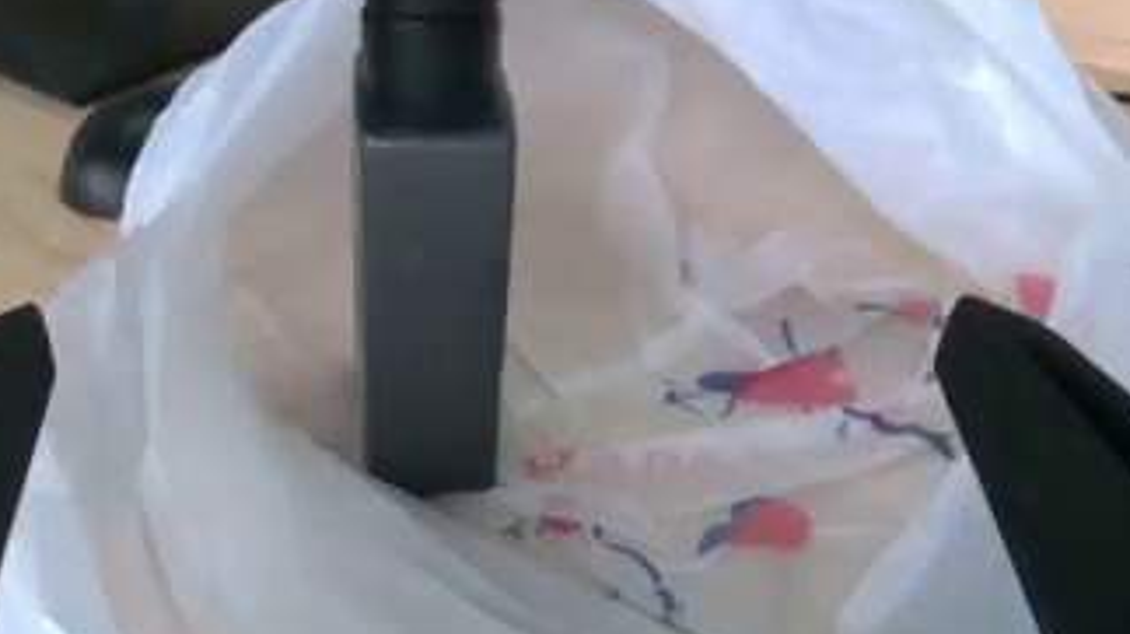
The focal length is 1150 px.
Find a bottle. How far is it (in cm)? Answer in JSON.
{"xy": [435, 246], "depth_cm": 24.1}
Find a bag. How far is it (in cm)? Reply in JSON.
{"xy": [879, 211], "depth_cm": 32.5}
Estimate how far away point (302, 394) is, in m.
0.306
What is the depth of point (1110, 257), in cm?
26.6
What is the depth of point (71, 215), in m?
0.427
